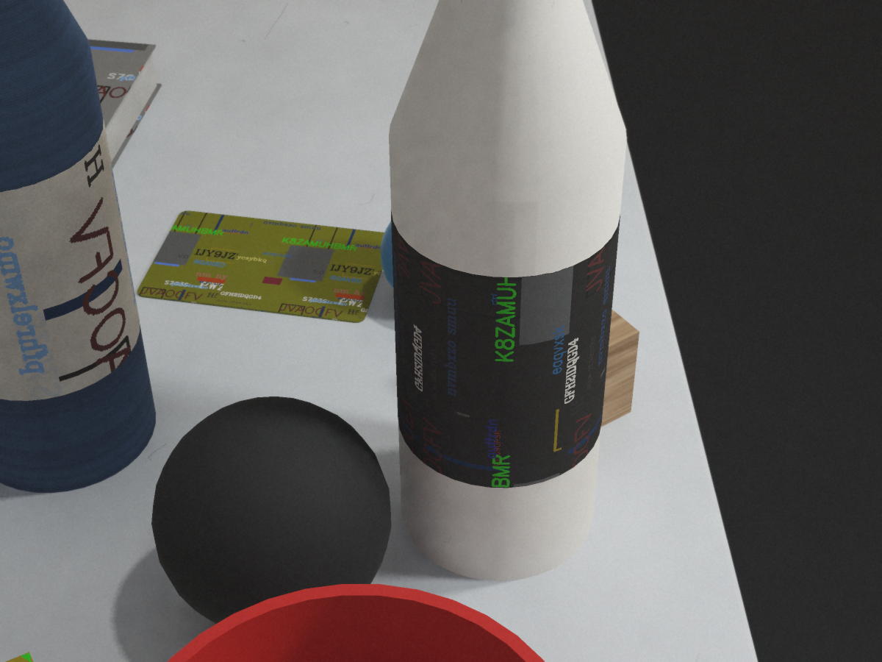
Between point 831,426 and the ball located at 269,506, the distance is 125.9 centimetres.
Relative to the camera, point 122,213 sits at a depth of 58.4 centimetres.
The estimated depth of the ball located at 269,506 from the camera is 38.4 centimetres.
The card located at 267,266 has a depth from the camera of 55.7 centimetres.
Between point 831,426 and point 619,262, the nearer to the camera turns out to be point 619,262.
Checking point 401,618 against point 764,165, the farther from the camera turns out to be point 764,165.
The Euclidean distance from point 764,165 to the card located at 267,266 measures 146.5 centimetres.
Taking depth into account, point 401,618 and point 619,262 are 27.6 centimetres apart.
